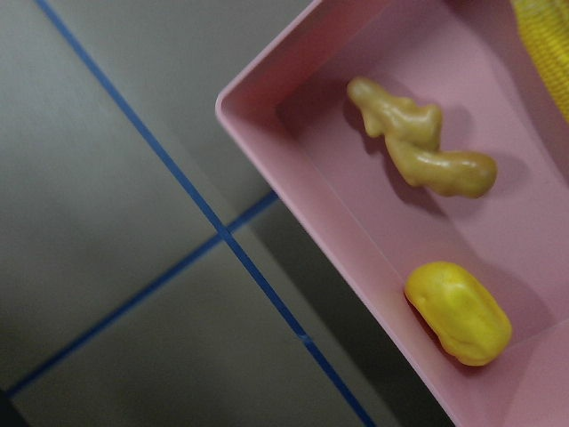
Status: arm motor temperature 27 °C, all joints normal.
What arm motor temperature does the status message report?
27 °C

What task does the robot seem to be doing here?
Picking or sorting toy food

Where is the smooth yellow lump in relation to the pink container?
The smooth yellow lump is inside the pink container.

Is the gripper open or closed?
The gripper can't be clearly seen in this photo, so I can't tell.

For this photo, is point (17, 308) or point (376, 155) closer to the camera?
Point (376, 155)

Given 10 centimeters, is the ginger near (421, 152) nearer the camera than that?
No

